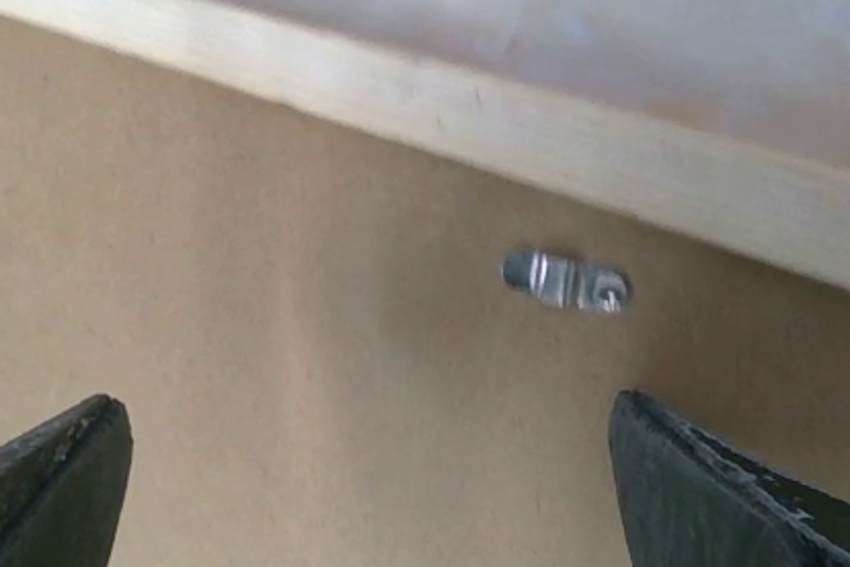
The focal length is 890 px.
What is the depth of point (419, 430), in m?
0.182
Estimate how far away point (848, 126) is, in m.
0.137
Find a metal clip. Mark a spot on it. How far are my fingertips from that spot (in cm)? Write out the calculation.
Where the fingertips would meet: at (369, 412), depth ~ 14.9 cm
Metal clip: at (582, 284), depth ~ 16.0 cm
Forward = object depth - fingertip depth = 16.0 - 14.9 = 1.1 cm
Right of the fingertips ~ 3.8 cm
Down from the fingertips ~ -2.1 cm
Straight-line distance = sqrt(forward**2 + right**2 + down**2) = sqrt(1.1**2 + 3.8**2 + (-2.1)**2) = 4.5 cm
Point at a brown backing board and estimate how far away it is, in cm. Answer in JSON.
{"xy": [220, 261], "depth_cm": 20.3}
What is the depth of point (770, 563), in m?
0.089
